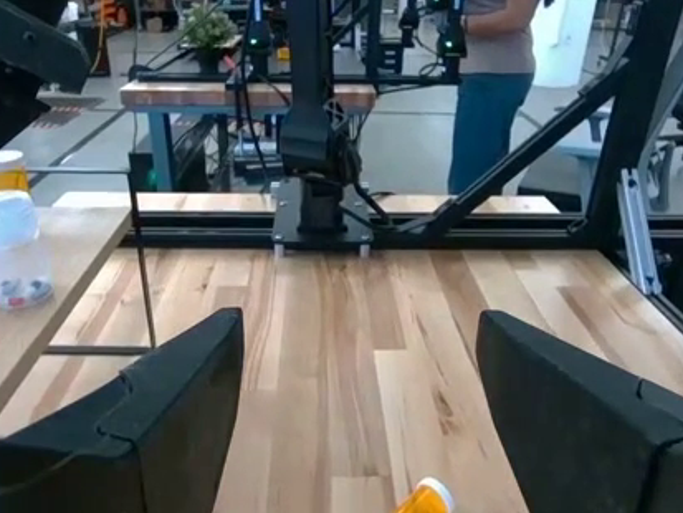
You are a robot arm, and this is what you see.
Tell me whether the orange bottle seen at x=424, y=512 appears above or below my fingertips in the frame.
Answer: below
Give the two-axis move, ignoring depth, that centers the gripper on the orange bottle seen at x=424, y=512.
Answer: 5.4 centimeters to the right, 22.2 centimeters down
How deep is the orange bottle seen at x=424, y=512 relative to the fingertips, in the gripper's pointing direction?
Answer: 16.5 centimeters
